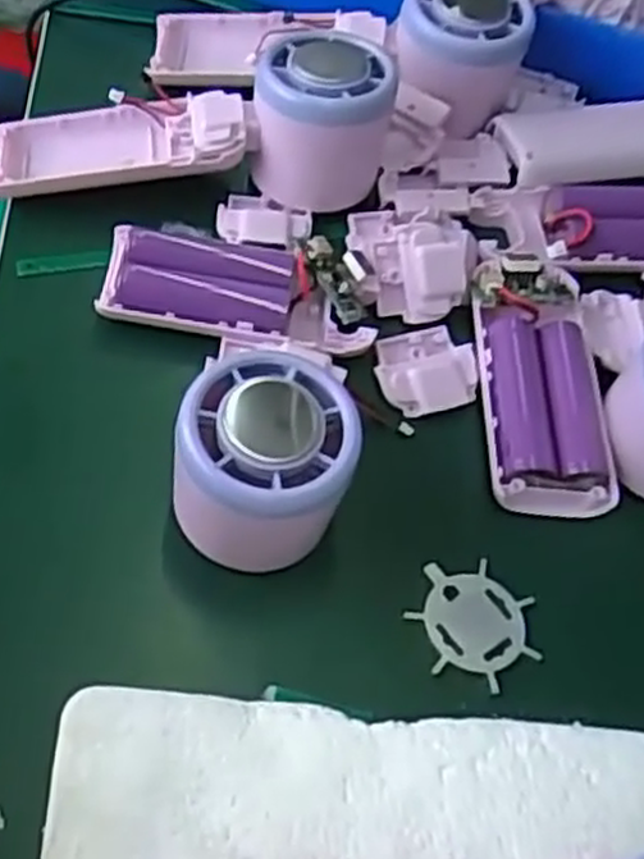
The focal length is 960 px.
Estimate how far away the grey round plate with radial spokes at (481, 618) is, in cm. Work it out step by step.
Edges: (402, 617), (525, 617)
Real span ~ 4.0 cm
Apparent span = 525 - 402 = 123 px
Distance = focal length * real span / apparent span = 960 * 4.0 / 123 = 31.2 cm
